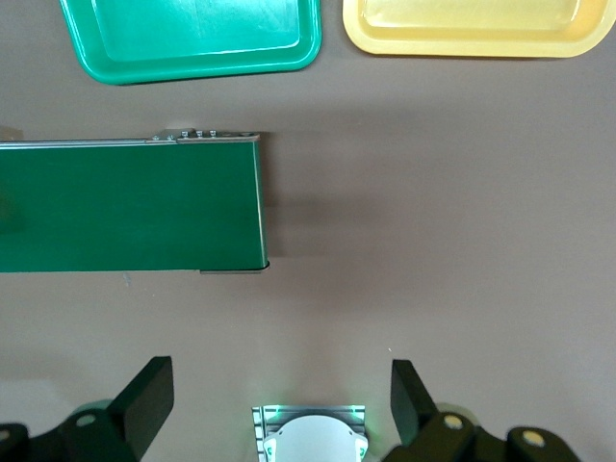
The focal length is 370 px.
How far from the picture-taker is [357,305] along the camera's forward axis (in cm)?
54.6

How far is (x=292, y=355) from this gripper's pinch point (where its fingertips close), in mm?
449

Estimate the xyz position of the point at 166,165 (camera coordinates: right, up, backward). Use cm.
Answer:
(-14.9, 7.0, -38.5)

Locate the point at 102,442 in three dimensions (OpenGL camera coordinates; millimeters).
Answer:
(-54, -54, -95)

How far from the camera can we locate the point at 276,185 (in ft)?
1.525

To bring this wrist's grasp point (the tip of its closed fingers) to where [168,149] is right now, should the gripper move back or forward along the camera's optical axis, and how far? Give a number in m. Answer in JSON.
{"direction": "forward", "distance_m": 0.214}

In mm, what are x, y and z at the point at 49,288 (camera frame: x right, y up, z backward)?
(-382, -81, -540)

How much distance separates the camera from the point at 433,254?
1.658 feet

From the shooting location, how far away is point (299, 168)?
45.6cm

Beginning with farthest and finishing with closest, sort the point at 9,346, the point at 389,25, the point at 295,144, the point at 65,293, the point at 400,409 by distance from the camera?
the point at 9,346 > the point at 65,293 > the point at 295,144 > the point at 389,25 > the point at 400,409

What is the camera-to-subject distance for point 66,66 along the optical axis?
408 millimetres

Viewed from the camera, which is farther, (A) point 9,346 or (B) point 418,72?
(A) point 9,346

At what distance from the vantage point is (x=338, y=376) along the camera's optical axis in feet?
2.001

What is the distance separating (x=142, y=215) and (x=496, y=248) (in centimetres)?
44.6

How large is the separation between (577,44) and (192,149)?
0.400 m

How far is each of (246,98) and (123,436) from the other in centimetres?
37.5

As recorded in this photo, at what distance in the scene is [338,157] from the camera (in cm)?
44.8

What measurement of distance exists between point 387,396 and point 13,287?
604 millimetres

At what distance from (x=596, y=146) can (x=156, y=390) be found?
1.713 ft

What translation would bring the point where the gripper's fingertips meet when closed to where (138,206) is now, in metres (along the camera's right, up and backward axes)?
(-0.177, 0.088, -0.241)

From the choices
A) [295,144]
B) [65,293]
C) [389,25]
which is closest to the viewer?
[389,25]

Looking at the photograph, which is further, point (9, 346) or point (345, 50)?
point (9, 346)

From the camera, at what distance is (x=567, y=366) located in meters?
0.592

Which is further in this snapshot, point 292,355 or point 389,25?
point 292,355

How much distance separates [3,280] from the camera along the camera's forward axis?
0.535 meters

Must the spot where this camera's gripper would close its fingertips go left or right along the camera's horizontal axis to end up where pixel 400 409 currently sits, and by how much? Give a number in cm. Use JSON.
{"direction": "right", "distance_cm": 4.3}

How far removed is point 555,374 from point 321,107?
0.567 m
